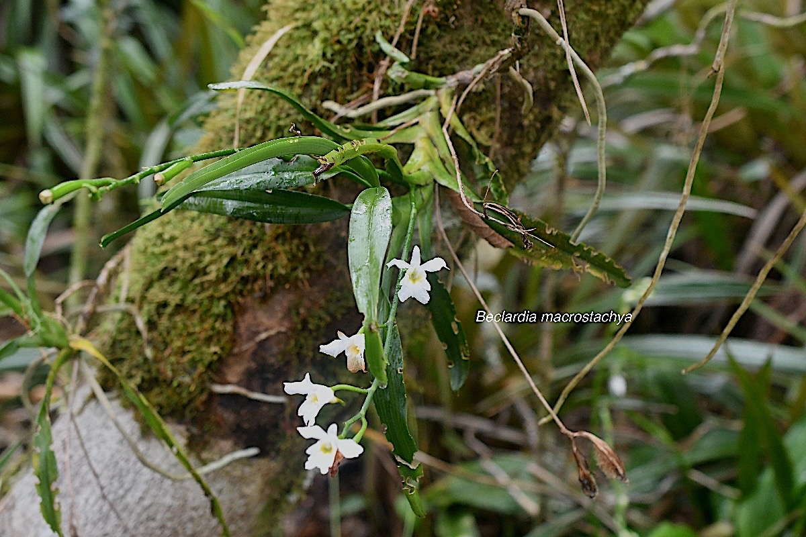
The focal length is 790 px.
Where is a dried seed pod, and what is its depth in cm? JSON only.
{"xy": [584, 472], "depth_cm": 30.7}
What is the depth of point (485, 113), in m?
0.378
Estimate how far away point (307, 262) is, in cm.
37.9
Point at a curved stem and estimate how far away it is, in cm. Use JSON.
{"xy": [600, 113], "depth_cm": 35.1}
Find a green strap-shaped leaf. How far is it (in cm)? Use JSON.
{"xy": [260, 178], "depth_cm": 29.4}
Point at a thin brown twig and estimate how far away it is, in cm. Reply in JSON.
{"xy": [495, 323], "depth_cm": 32.1}
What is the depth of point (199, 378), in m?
0.390
